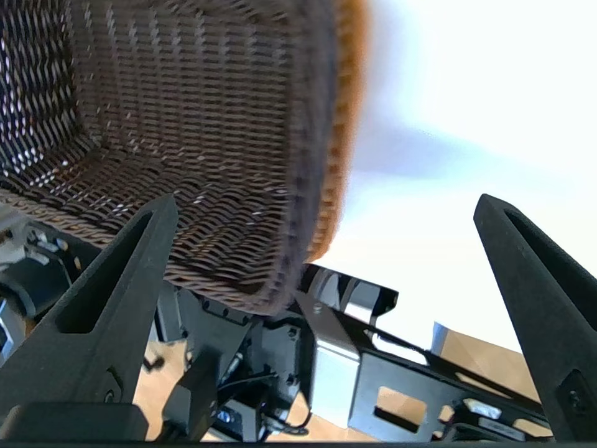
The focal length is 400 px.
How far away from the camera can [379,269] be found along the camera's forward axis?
0.426 metres

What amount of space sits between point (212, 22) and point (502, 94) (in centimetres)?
24.9

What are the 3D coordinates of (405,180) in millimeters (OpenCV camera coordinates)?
(98, -40, 373)

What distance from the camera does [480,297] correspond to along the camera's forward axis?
15.49 inches

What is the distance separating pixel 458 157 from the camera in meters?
0.346

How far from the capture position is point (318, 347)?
0.459 meters

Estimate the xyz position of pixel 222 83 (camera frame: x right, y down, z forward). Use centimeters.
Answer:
(-7.1, -13.1, 37.3)

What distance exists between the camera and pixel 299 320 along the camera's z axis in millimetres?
484

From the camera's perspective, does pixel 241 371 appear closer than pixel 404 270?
No

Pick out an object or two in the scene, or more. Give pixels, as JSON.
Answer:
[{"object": "dark basket", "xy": [168, 124]}]

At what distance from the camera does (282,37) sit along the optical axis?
33.5 cm

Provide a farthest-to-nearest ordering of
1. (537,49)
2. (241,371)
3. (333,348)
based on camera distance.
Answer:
(241,371)
(333,348)
(537,49)

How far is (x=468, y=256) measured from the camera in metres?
0.381

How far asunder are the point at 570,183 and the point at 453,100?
0.370ft

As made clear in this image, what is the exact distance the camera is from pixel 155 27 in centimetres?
37.3

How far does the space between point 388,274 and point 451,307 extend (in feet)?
0.227

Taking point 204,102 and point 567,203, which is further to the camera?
point 204,102

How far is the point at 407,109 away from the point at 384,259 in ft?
0.503
